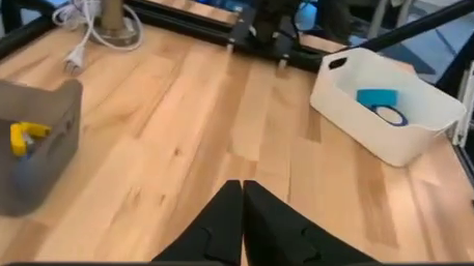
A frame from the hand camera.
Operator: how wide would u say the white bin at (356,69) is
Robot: Around 18.7 cm across.
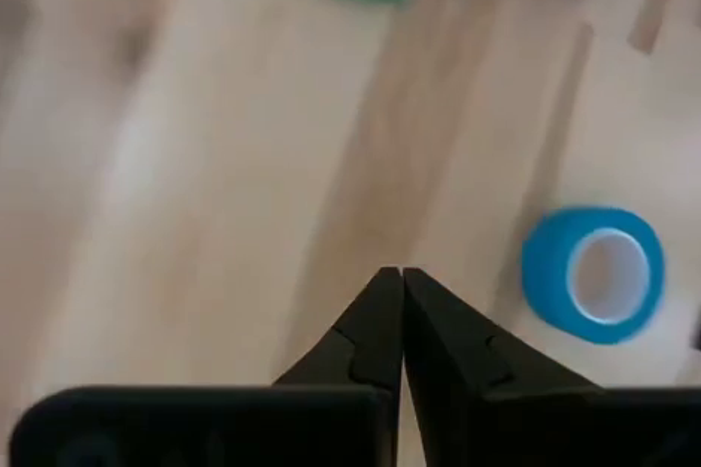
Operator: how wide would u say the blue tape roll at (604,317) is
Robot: Around 6.3 cm across.
